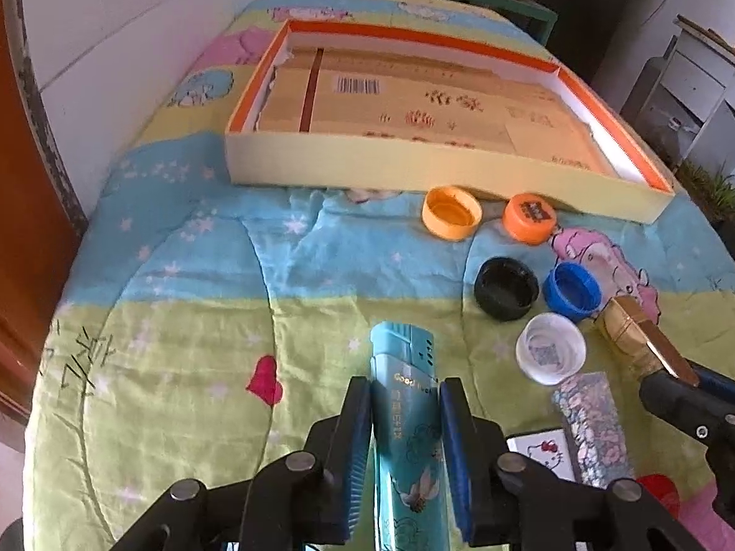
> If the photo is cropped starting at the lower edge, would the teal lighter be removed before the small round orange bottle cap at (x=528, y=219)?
Yes.
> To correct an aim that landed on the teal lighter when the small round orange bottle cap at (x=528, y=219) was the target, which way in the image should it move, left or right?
Right.
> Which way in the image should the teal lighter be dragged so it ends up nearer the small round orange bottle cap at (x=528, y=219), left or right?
Right.
